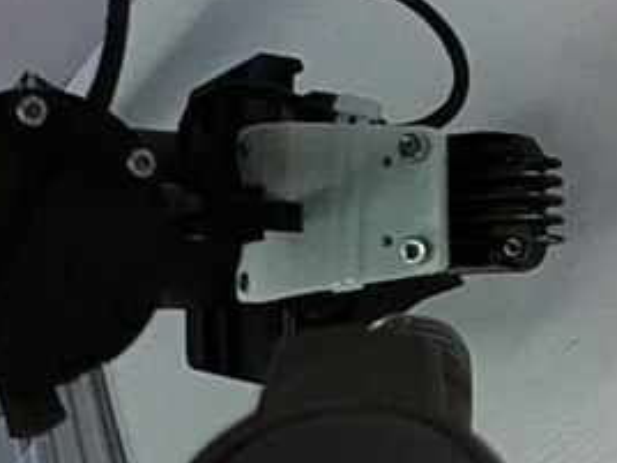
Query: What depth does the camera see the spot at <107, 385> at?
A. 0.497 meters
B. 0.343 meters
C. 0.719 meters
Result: A
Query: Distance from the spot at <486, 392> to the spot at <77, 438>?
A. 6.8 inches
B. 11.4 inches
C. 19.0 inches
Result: B
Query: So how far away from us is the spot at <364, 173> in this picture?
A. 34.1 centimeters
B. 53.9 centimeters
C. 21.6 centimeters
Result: C
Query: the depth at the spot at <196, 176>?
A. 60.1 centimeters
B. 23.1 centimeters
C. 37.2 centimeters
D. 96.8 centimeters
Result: B
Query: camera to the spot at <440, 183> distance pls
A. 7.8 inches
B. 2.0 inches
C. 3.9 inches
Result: A
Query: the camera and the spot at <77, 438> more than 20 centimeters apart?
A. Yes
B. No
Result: A
